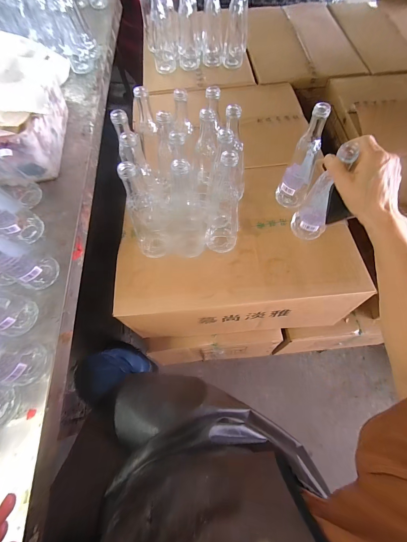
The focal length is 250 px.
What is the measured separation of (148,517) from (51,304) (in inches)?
13.88

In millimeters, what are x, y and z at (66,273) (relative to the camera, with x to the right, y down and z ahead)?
(-264, 5, 478)

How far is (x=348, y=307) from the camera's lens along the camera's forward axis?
1.818ft

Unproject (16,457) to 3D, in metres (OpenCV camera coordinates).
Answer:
(-0.270, 0.269, 0.359)

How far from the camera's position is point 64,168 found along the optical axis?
1.993 ft

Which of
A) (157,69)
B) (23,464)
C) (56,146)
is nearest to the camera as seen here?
(23,464)

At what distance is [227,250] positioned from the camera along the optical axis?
0.551 meters

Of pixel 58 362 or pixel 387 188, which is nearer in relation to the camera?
pixel 387 188

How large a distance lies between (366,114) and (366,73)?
0.834 ft

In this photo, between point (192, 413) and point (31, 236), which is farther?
point (31, 236)

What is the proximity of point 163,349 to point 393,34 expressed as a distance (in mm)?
1431

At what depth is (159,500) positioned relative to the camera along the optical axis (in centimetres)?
30.9

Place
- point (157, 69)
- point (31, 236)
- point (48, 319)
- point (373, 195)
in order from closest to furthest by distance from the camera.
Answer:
point (373, 195) < point (48, 319) < point (31, 236) < point (157, 69)

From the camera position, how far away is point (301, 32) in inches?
37.15

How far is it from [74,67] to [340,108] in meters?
0.849

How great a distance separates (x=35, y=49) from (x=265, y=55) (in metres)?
0.751

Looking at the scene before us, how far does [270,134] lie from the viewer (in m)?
0.730

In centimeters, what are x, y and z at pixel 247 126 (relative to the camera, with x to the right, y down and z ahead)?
(13.3, -43.5, 74.9)

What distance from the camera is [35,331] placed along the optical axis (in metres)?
0.433

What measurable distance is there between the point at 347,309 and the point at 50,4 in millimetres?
1122

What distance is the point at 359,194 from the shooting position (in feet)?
1.086

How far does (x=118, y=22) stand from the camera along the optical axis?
0.999 metres

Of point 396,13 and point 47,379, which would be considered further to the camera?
point 396,13
